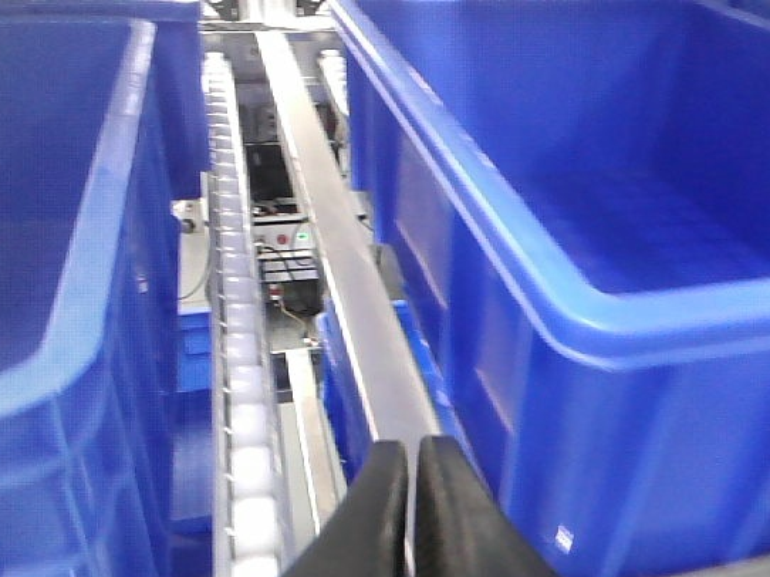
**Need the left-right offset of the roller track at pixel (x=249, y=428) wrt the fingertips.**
The sideways correction needed to align the end effector with the roller track at pixel (x=249, y=428) is 9.5 cm to the left.

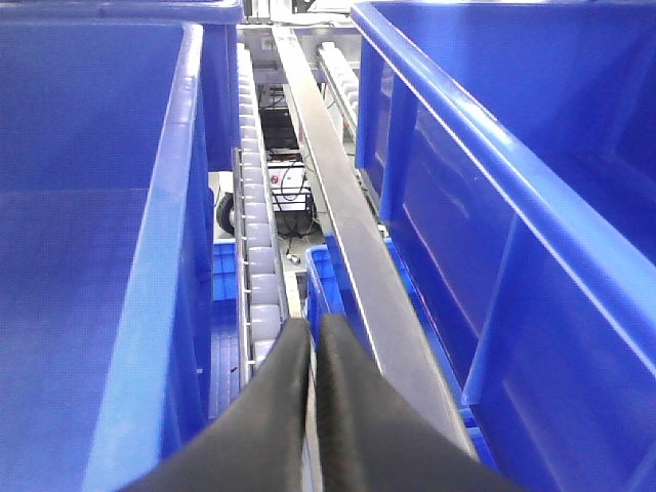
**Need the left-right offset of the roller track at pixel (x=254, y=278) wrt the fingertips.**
The sideways correction needed to align the end effector with the roller track at pixel (x=254, y=278) is 4.7 cm to the left.

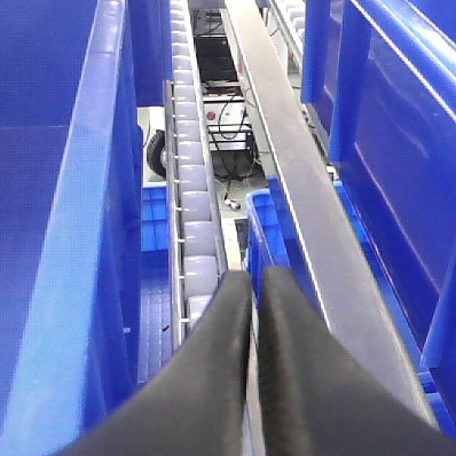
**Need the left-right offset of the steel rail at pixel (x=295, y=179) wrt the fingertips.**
The sideways correction needed to align the end effector with the steel rail at pixel (x=295, y=179) is 2.8 cm to the right.

